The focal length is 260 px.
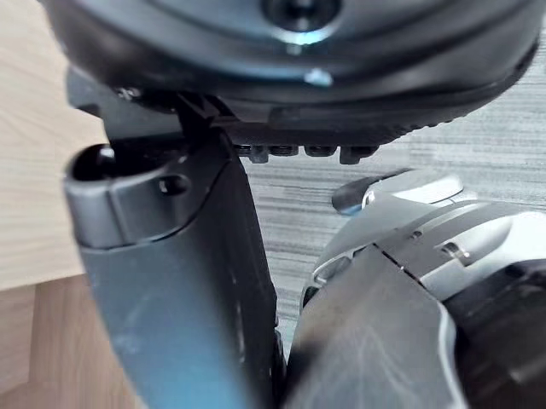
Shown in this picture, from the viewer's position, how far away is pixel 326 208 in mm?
571

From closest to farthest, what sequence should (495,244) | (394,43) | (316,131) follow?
(394,43)
(316,131)
(495,244)

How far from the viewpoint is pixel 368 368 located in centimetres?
6.7

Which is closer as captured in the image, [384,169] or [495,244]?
[495,244]

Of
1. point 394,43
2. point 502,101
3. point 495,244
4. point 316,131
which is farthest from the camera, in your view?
point 502,101

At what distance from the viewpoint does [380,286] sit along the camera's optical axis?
9.1 cm

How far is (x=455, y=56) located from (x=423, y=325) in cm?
6.5

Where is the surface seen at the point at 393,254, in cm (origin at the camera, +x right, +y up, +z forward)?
(4.8, -1.9, 10.8)

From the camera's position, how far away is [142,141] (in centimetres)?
5.2

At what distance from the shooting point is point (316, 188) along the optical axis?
1.888 feet

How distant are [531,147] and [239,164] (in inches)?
25.38

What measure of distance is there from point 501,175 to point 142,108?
0.632 meters

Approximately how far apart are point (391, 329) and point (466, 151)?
0.564 metres

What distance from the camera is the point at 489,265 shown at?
9.2 cm

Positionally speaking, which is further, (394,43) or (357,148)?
(357,148)

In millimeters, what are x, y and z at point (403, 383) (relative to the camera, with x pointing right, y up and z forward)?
(29, -41, 61)

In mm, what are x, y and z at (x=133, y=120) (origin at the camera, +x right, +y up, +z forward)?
(-29, 17, 51)

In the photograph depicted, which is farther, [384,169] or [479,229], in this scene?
[384,169]

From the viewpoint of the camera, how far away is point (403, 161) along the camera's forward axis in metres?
0.531

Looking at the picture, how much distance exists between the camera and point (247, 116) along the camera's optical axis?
0.061 metres

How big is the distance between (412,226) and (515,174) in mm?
532

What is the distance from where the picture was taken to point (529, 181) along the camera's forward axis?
1.573 feet

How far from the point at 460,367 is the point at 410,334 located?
0.012 m
